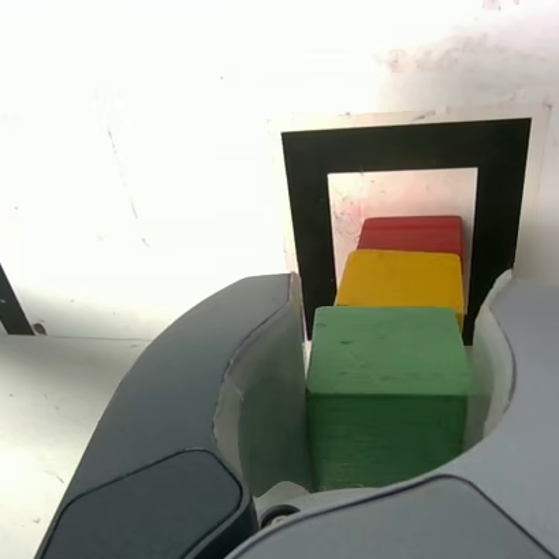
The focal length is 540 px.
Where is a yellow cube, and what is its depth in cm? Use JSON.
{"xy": [382, 279], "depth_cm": 18.2}
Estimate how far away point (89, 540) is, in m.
0.066
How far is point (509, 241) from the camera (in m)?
0.227
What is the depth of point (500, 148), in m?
0.207
